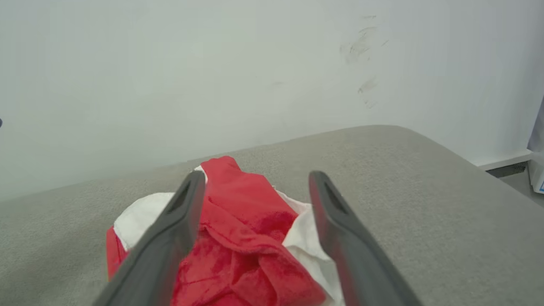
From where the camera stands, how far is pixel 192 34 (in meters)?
0.515

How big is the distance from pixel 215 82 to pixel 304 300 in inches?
19.43

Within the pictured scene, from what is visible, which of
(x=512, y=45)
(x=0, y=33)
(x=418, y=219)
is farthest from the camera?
(x=512, y=45)

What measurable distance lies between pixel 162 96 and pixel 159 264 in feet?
1.808

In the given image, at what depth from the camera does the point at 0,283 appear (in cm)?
23.8

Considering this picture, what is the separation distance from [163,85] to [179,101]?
0.148 feet

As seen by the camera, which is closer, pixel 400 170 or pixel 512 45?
pixel 400 170

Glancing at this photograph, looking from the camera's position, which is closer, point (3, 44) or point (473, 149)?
point (3, 44)

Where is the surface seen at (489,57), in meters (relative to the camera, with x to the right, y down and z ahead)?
(0.523, -0.232, 0.651)

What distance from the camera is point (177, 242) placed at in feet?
0.249

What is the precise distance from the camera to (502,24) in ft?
2.042

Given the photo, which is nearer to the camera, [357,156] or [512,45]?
[357,156]

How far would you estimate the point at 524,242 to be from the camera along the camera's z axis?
228 mm

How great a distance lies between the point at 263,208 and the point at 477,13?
708 mm

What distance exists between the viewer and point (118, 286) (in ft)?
0.187

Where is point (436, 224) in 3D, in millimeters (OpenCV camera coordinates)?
(158, 70, 257)

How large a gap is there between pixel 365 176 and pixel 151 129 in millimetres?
467

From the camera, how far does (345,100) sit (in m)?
0.634

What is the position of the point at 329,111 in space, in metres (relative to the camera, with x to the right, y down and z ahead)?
(0.137, -0.099, 0.639)

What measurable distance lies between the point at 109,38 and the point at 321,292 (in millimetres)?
571

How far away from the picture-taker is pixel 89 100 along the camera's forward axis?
528 millimetres

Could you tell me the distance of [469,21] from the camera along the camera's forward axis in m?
0.606

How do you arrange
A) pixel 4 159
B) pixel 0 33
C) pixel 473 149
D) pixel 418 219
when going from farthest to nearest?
1. pixel 473 149
2. pixel 4 159
3. pixel 0 33
4. pixel 418 219
